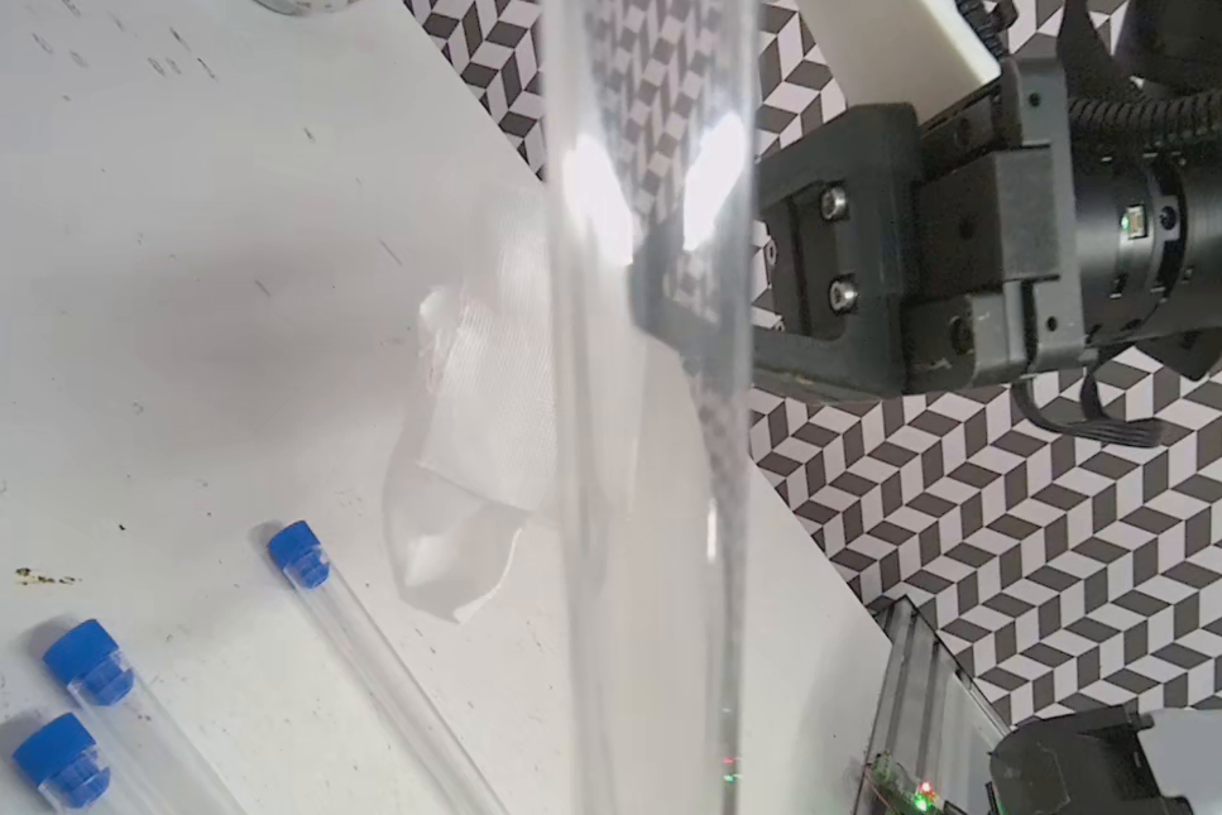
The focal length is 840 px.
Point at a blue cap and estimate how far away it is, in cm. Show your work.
Location: (61, 766)
Endpoints: (38, 729), (93, 802)
Size in the image = √((93 - 38)² + (802 - 729)²) = 91 px
True size ≈ 2.2 cm
Depth = focal length × true size / size in the image = 840 × 2.2 / 91 = 20.3 cm
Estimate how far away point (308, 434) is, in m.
0.347
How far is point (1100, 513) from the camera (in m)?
0.651
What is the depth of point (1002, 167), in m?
0.178
